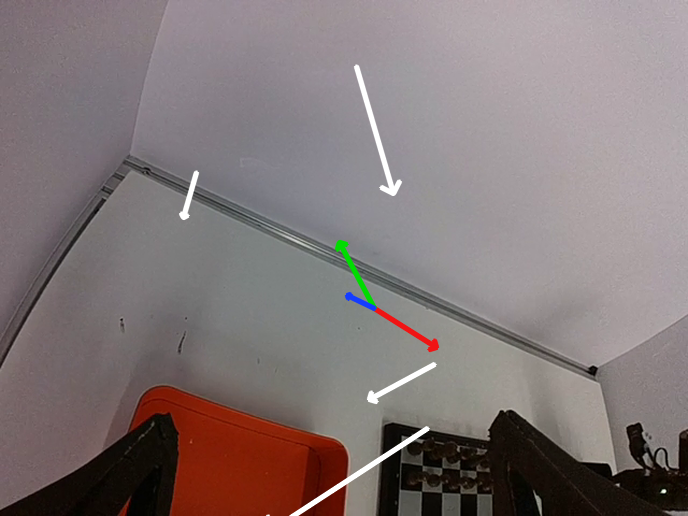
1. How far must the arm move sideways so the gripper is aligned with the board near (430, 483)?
10.9 centimeters right, roughly.
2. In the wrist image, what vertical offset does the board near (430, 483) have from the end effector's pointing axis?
Estimate: 29.8 centimeters down.
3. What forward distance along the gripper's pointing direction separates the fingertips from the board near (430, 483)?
Around 14.2 centimeters to go.
